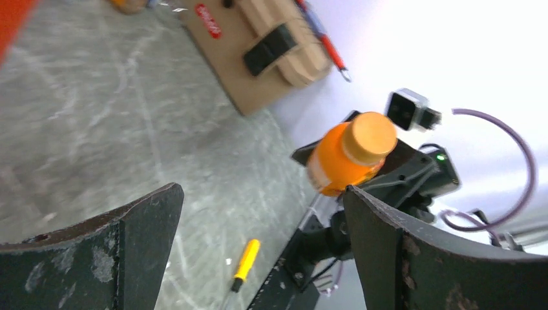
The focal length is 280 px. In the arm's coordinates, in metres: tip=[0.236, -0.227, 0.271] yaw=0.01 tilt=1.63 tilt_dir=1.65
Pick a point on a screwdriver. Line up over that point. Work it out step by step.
Screwdriver: at (254, 245)
Spot straight below the gripper: (77, 294)
Offset right in the picture ≈ 0.220 m
Offset up in the picture ≈ 0.132 m
Picture right, in the arm's axes = (cos(yaw), sin(yaw)) = (cos(0.01), sin(0.01)) = (1.000, 0.010)
Picture up, in the arm's axes = (-sin(yaw), cos(yaw)) = (-0.010, 1.000)
Move = offset right × picture right + offset up × picture up = 0.220 × (1.000, 0.010) + 0.132 × (-0.010, 1.000) = (0.219, 0.134) m
Goal = tip + move = (0.236, -0.227) + (0.219, 0.134) = (0.455, -0.093) m
Distance to move = √(0.219² + 0.134²) = 0.257 m
Lined up before moving (within 0.02 m)? 0.257 ≥ 0.02, so no
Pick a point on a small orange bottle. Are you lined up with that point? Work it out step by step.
Small orange bottle: at (345, 163)
Spot straight below the gripper: (77, 294)
Offset right in the picture ≈ 0.092 m
Offset up in the picture ≈ 0.078 m
Picture right, in the arm's axes = (cos(yaw), sin(yaw)) = (cos(0.01), sin(0.01)) = (1.000, 0.010)
Picture up, in the arm's axes = (-sin(yaw), cos(yaw)) = (-0.010, 1.000)
Move = offset right × picture right + offset up × picture up = 0.092 × (1.000, 0.010) + 0.078 × (-0.010, 1.000) = (0.091, 0.079) m
Goal = tip + move = (0.236, -0.227) + (0.091, 0.079) = (0.327, -0.148) m
Distance to move = √(0.091² + 0.079²) = 0.121 m
Lined up (within 0.02 m)? 0.121 ≥ 0.02, so no
